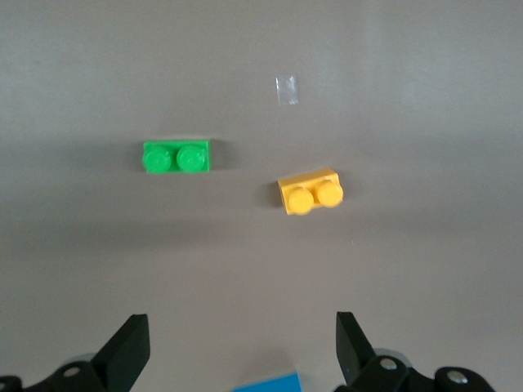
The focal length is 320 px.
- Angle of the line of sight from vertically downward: 15 deg
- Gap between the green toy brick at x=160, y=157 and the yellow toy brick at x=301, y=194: 0.075 meters
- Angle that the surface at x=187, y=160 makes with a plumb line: 88 deg
